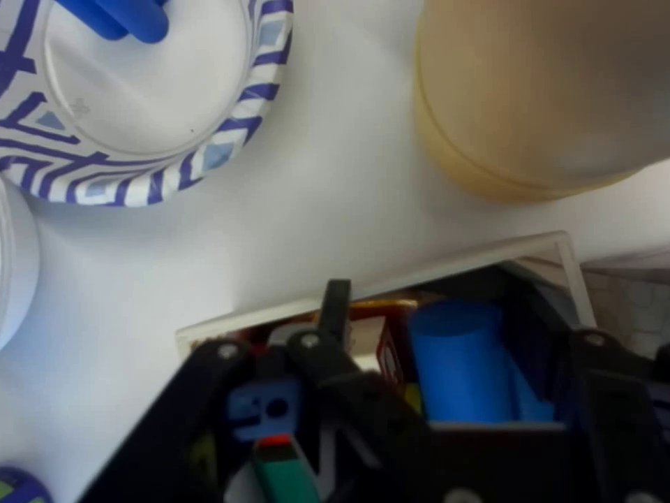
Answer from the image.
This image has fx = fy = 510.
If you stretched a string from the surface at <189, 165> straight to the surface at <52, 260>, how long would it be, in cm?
Roughly 9.7 centimeters in a straight line.

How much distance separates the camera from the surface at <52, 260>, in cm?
The camera is 24.1 centimeters from the surface at <52, 260>.

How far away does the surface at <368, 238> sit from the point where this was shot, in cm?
About 22.4 centimeters from the camera.

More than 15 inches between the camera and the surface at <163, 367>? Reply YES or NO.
NO.

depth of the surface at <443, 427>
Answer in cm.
Roughly 9.5 centimeters.

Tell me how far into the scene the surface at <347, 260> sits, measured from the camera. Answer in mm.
Maybe 225 millimeters.

